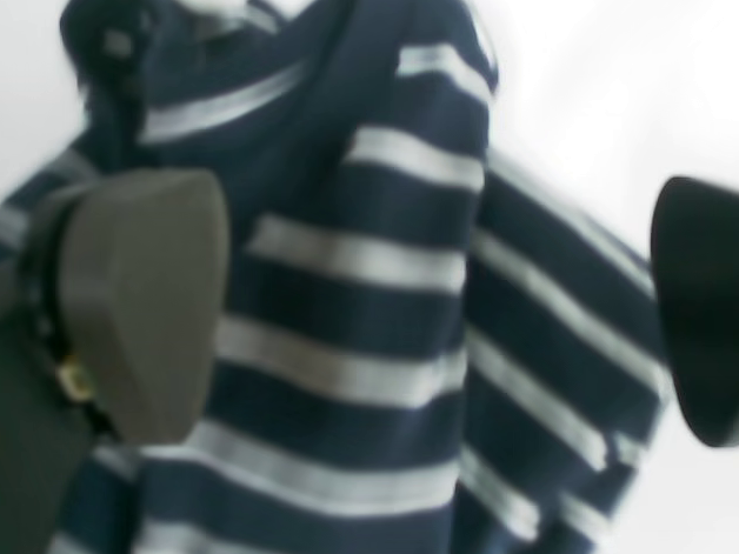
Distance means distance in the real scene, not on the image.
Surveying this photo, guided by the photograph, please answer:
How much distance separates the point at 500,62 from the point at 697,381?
199mm

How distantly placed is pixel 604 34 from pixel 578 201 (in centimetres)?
7.5

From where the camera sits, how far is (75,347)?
75 mm

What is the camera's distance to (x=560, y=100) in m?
0.249

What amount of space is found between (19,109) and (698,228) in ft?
0.845

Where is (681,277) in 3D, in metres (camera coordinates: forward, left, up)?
(0.086, -0.044, 0.000)

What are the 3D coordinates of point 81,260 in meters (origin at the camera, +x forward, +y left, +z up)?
(0.073, 0.031, 0.002)

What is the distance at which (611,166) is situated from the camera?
242 millimetres

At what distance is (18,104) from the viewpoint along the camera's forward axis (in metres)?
0.260

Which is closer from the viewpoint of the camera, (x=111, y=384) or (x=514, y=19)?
(x=111, y=384)

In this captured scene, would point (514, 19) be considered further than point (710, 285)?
Yes

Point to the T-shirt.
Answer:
(361, 345)

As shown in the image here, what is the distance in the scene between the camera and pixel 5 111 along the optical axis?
0.852ft

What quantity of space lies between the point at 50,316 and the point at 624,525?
0.202 meters

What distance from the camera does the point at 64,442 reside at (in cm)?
7.8

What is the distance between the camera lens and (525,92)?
251mm

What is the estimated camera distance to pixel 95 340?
7.5cm
